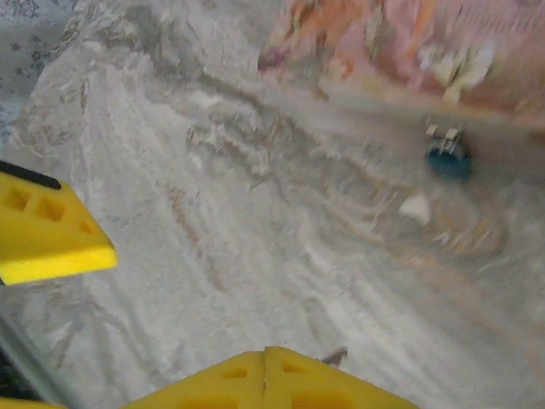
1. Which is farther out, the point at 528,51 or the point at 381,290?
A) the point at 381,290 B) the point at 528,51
A) the point at 381,290
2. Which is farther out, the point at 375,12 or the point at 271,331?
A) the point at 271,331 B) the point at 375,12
A) the point at 271,331
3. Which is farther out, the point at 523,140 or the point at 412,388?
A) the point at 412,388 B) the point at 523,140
A) the point at 412,388
